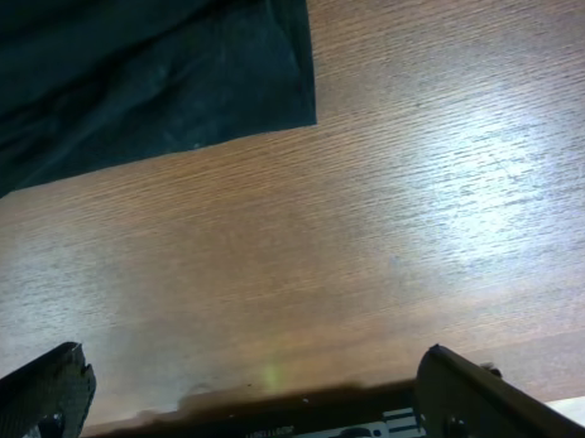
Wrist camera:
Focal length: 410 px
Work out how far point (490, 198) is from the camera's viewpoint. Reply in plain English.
That's 26.6 cm.

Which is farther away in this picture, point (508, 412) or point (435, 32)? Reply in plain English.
My answer is point (435, 32).

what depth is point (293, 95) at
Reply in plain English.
Roughly 21.4 cm.

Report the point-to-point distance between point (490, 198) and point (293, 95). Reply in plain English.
~14.3 cm

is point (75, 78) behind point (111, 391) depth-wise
No

